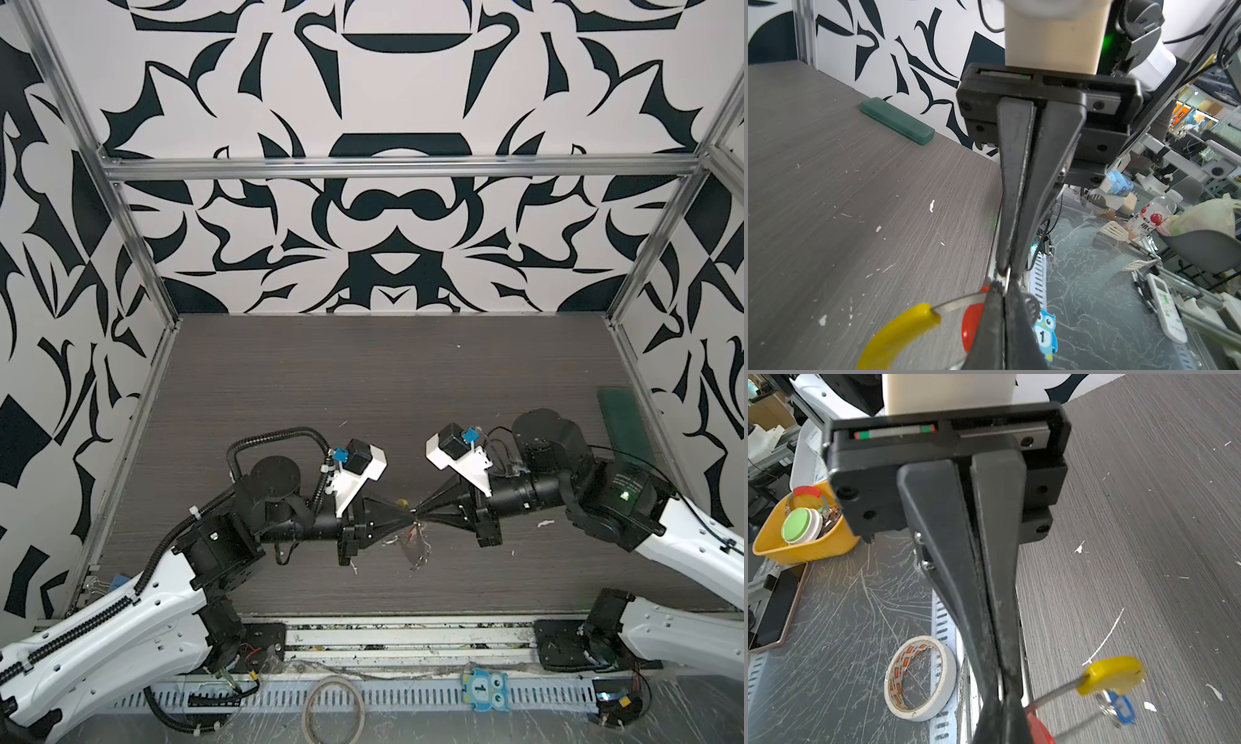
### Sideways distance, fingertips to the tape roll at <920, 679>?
left: 102 mm

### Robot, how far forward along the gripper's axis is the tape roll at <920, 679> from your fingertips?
224 mm

